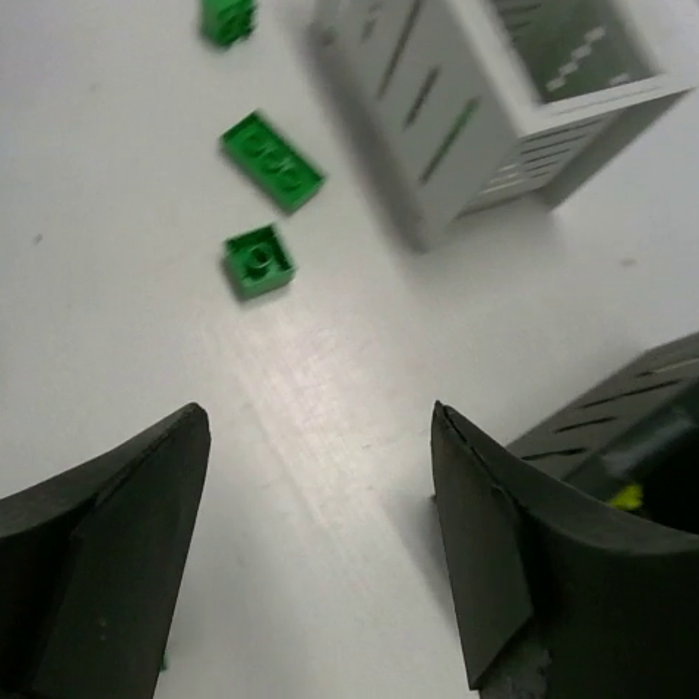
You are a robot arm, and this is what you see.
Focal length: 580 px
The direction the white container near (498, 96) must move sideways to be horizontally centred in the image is left.
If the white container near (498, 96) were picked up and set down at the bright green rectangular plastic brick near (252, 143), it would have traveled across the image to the left.
